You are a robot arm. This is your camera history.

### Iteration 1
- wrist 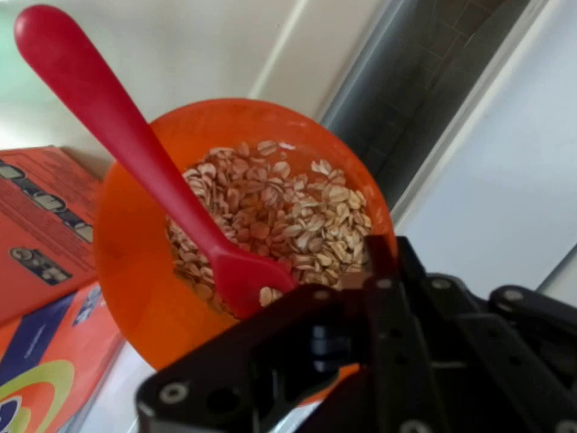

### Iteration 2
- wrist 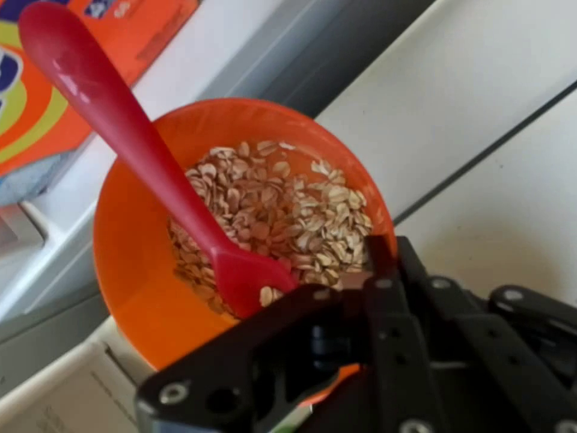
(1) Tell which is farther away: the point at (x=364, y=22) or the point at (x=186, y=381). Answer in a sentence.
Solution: The point at (x=364, y=22) is more distant.
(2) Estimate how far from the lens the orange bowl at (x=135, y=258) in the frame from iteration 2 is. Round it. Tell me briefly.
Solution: Roughly 19 cm.
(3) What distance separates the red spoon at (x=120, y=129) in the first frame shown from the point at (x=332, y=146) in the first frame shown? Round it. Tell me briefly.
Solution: Best guess: 7 cm.
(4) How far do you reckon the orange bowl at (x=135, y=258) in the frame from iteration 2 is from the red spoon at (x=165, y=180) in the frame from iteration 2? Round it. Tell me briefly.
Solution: Somewhere around 6 cm.
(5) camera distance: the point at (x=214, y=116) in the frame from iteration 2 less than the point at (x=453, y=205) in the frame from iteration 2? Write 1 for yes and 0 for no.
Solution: 1
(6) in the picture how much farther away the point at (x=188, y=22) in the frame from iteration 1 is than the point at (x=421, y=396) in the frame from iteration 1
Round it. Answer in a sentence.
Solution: The point at (x=188, y=22) in the frame from iteration 1 sits 17 cm further back.
